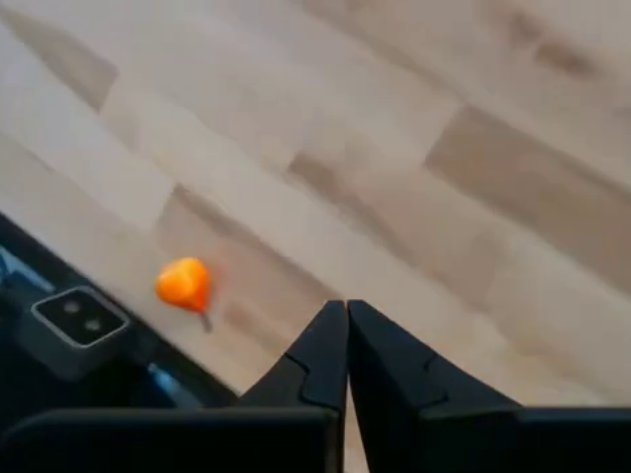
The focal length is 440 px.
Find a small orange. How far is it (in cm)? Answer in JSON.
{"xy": [182, 285], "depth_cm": 25.2}
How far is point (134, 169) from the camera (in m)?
0.281
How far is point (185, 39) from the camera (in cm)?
26.3
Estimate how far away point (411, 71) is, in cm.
23.3
